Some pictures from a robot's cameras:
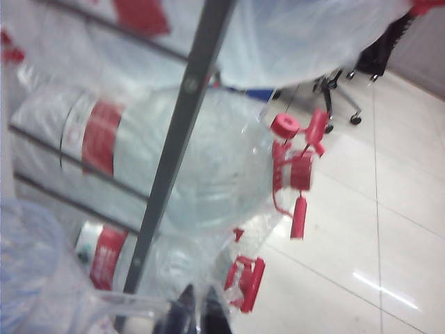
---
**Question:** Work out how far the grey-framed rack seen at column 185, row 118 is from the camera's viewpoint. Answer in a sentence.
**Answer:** I'd say 0.301 m.

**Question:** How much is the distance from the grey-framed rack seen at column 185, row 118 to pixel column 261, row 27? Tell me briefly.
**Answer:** Around 0.105 m.

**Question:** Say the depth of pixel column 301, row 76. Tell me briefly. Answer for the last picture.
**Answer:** Roughly 0.324 m from the viewpoint.

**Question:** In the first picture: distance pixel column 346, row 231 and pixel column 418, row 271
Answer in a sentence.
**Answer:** I get 0.316 m.

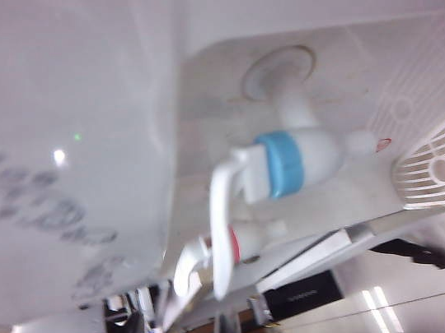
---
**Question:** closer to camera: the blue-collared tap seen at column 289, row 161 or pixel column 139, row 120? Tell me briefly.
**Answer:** Should be pixel column 139, row 120.

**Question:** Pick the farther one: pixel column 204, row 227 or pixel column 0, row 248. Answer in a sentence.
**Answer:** I think pixel column 204, row 227.

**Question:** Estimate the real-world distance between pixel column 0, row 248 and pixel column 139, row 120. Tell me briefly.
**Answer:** ~0.079 m

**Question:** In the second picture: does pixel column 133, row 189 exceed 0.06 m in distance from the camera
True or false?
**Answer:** true

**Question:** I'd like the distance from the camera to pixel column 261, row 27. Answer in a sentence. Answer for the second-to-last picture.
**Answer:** It's roughly 0.275 m from the lens.

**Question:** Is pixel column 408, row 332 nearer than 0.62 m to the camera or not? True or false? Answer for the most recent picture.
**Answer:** false

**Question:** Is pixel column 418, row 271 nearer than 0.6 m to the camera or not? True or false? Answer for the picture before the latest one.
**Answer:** false

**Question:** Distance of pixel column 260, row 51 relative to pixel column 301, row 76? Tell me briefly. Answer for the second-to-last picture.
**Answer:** Looks like 0.055 m.

